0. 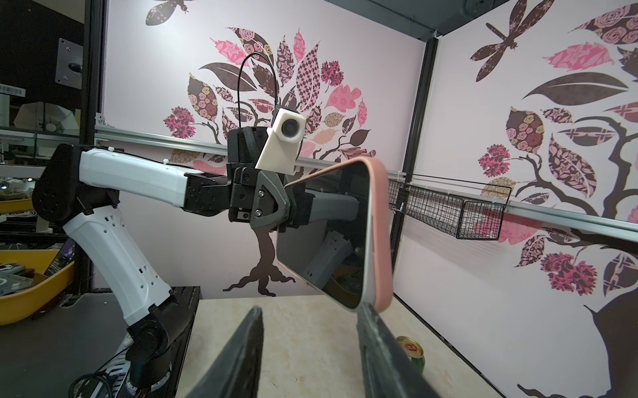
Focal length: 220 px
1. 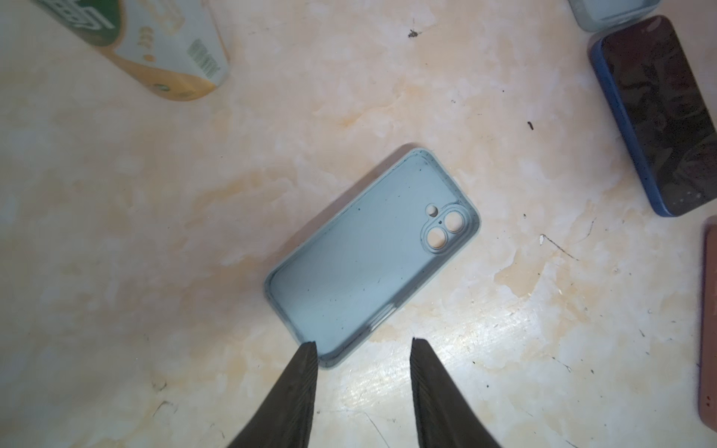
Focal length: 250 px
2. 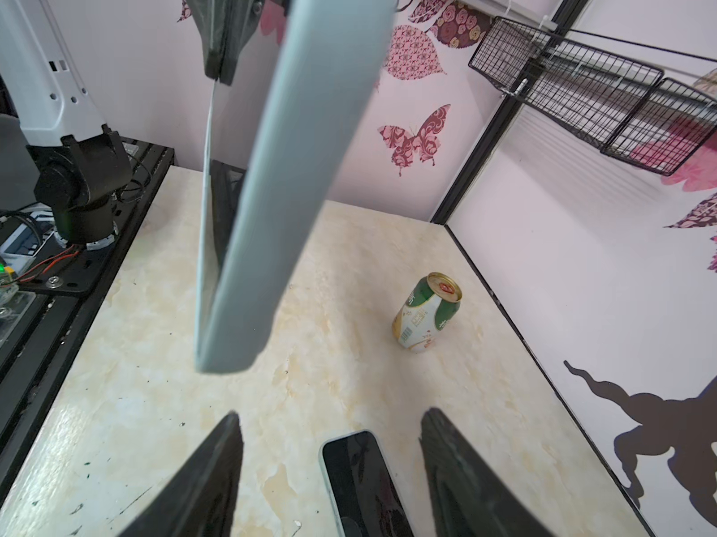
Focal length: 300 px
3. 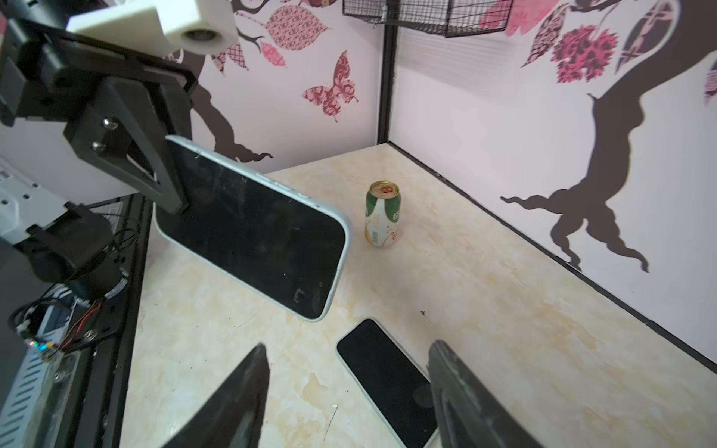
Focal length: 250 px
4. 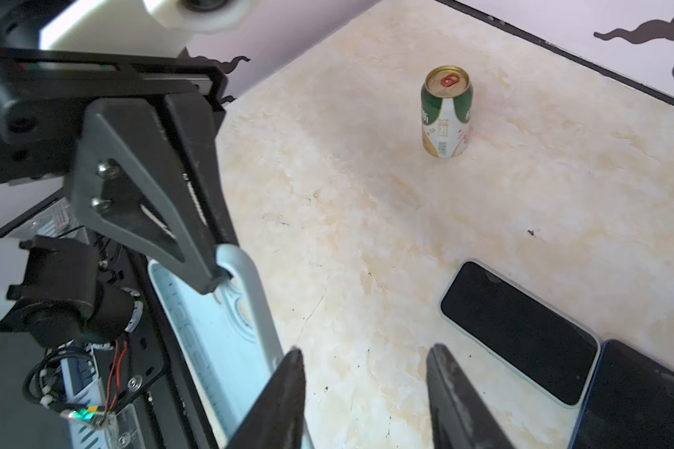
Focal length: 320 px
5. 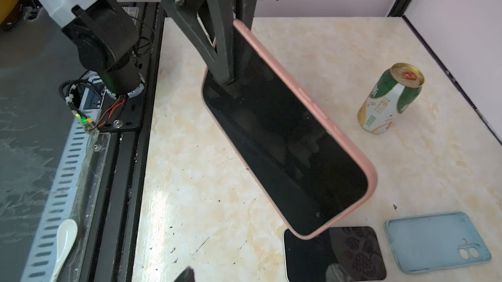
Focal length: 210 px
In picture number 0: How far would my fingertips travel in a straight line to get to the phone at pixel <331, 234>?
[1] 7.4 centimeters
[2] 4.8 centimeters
2
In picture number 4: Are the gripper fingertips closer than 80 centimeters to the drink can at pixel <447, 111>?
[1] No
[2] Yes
2
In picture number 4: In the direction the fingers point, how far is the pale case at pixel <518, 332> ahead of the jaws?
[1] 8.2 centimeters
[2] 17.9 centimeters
2
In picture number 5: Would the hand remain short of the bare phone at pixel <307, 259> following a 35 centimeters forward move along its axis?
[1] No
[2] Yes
1
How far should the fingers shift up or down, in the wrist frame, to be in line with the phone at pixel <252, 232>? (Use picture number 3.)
Up: 0.5 centimeters.
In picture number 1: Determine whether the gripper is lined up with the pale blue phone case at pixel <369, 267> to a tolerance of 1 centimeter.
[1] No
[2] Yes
1
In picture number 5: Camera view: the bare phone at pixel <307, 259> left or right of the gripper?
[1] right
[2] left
1
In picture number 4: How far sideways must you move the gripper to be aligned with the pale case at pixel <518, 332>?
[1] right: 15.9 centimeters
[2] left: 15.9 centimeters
1
